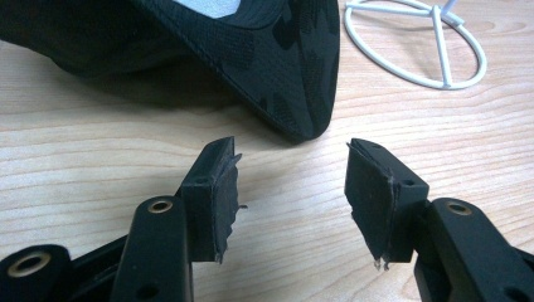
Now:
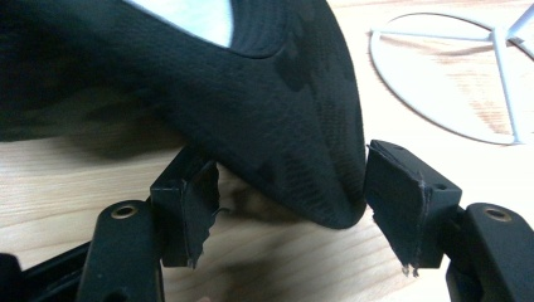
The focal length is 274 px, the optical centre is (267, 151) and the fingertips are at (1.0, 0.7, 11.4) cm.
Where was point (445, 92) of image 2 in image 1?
[398, 52]
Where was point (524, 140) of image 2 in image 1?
[451, 84]
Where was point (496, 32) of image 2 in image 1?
[433, 8]
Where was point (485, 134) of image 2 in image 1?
[424, 80]
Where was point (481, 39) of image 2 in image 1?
[424, 14]
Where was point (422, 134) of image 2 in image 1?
[380, 78]
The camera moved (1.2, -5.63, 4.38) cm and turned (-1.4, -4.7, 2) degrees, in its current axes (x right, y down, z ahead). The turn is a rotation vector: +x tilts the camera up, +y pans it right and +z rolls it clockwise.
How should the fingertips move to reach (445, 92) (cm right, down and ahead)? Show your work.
In image 1: (398, 52)
Lens distortion: small
Without the rotation = (398, 52) rotated by (1.4, 4.7, -2) degrees = (424, 35)
Parallax in y = 35 - 92 = -57 px
Pixels from centre = 35 - 151 = -116 px
Depth = (focal length · move down - pixels from centre · move ahead) / parallax = (274 · (-5.63) - (-116) · 4.38) / (-57) = (-1542.62 - (-508.08)) / (-57) = -1034.54 / (-57) = 18.1 cm
Right of the camera = (x - centre x) · depth / focal length = (445 - 267) · 18.1 / 274 = 11.8 cm
Down from the camera = (y - centre y) · depth / focal length = (92 - 151) · 18.1 / 274 = -3.9 cm
Offset = (right, down, depth) - fingertips = (11.8, -3.9, 18.1) - (1.0, 0.7, 11.4) = (10.8, -4.6, 6.7) cm
Between the fingers? no
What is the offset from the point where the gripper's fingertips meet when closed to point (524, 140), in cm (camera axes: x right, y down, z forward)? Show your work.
In image 1: (451, 84)
Lens distortion: small
Without the rotation = (451, 84) rotated by (1.4, 4.7, -2) degrees = (484, 65)
Parallax in y = 65 - 140 = -75 px
Pixels from centre = 65 - 151 = -86 px
Depth = (focal length · move down - pixels from centre · move ahead) / parallax = (274 · (-5.63) - (-86) · 4.38) / (-75) = (-1542.62 - (-376.68)) / (-75) = -1165.94 / (-75) = 15.5 cm
Right of the camera ≈ 14.7 cm
Down from the camera ≈ -0.6 cm
Offset = (right, down, depth) - fingertips = (14.7, -0.6, 15.5) - (1.0, 0.7, 11.4) = (13.7, -1.3, 4.1) cm
Between the fingers? no
